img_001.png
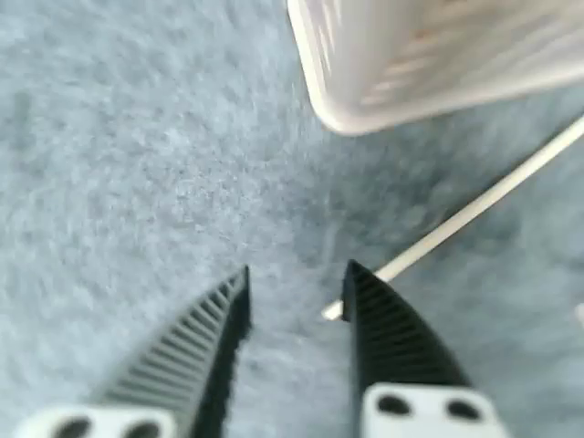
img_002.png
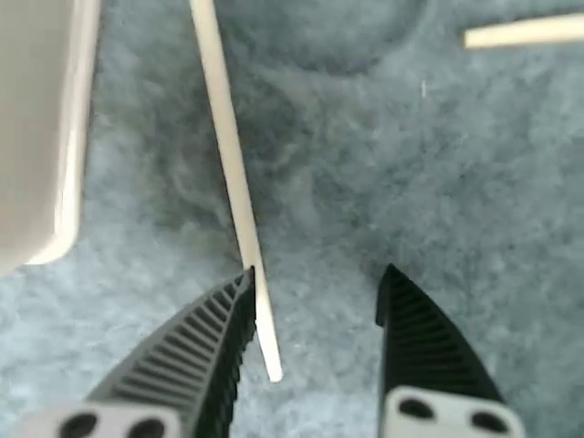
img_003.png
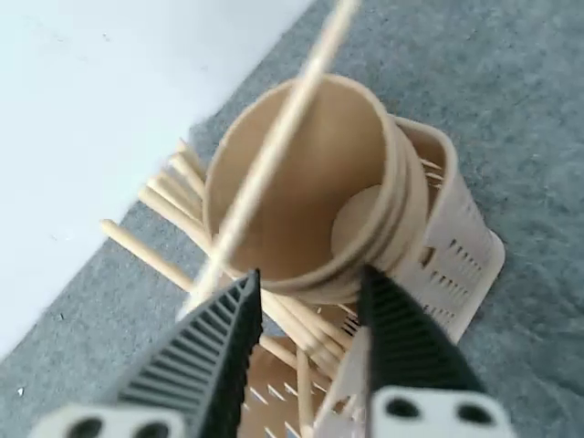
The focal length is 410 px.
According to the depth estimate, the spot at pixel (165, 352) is 0.094m from the camera.
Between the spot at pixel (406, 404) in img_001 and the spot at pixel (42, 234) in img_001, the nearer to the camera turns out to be the spot at pixel (406, 404) in img_001.
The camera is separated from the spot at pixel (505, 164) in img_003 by 0.275m.
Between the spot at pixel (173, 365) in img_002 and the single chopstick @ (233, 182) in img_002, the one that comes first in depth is the spot at pixel (173, 365) in img_002.
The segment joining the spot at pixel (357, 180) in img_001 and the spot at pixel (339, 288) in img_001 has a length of 0.044m.
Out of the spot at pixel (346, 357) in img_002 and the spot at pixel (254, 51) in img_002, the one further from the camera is the spot at pixel (346, 357) in img_002.
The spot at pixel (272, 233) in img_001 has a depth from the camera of 0.163m.
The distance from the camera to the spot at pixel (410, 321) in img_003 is 0.100m.
